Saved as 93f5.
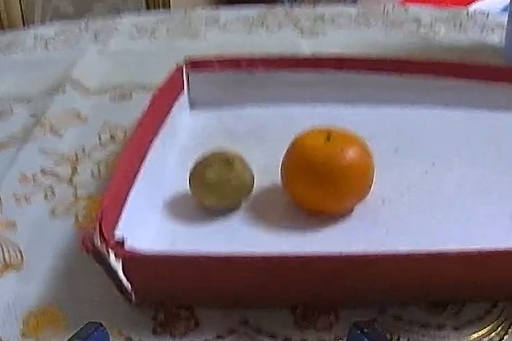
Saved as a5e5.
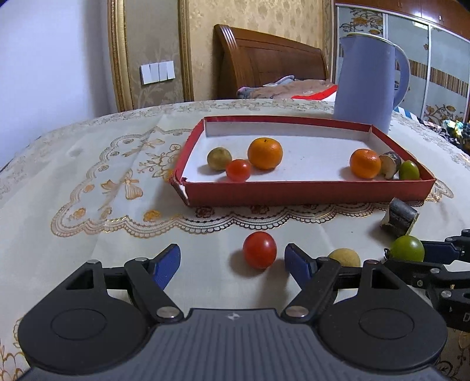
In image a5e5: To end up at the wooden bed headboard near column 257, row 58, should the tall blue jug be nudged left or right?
left

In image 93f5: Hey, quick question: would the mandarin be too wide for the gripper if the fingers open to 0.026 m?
yes

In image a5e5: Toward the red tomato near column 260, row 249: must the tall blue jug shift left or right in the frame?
left

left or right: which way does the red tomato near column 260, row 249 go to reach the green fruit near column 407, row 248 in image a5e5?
right

